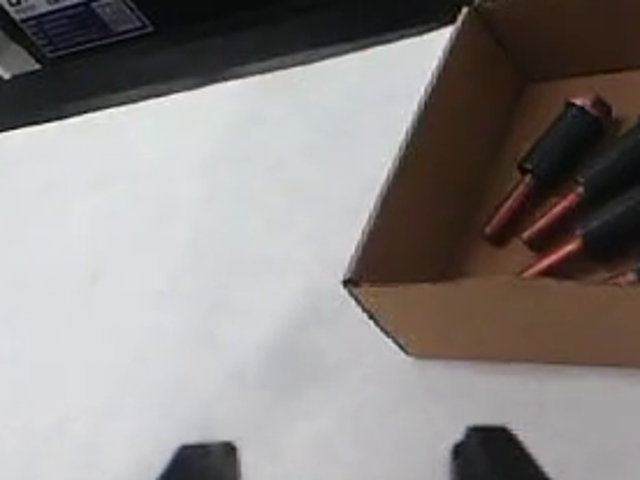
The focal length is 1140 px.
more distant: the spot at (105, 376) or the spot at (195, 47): The spot at (195, 47).
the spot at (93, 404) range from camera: 55 cm.
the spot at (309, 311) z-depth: 50 cm.
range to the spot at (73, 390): 56 cm.
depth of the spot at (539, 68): 50 cm.
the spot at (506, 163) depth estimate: 49 cm.
